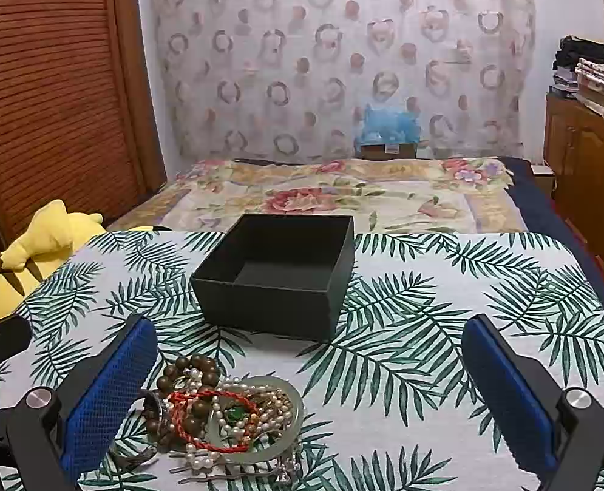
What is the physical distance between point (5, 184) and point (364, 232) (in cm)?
105.9

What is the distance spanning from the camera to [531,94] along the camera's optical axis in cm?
177.0

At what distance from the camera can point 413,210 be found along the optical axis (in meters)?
1.15

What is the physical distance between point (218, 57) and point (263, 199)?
1247 mm

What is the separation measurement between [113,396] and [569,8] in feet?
8.18

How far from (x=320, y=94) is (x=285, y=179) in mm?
863

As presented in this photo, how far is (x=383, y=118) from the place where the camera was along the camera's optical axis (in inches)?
79.91

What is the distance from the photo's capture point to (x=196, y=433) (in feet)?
0.78

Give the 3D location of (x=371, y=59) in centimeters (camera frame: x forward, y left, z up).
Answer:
(191.1, -39.2, 105.2)

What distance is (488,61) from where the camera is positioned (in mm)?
1722

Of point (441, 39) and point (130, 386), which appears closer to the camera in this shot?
point (130, 386)

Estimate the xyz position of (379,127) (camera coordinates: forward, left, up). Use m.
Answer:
(2.039, -0.446, 0.671)

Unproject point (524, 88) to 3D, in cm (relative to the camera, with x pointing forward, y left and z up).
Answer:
(176.5, -130.7, 89.6)

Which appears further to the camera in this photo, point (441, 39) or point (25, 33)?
point (441, 39)

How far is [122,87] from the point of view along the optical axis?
127.3 centimetres

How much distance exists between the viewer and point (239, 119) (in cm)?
222.7

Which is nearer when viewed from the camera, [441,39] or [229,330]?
[229,330]

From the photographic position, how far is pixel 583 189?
56.78 inches

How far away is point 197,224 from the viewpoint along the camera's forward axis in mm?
1191

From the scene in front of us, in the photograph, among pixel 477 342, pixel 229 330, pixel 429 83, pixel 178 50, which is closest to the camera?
pixel 477 342

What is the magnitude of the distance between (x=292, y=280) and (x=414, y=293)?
13.0 centimetres

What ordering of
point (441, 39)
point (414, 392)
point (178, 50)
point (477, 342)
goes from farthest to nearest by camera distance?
point (178, 50) → point (441, 39) → point (414, 392) → point (477, 342)

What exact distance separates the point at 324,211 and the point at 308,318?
920mm
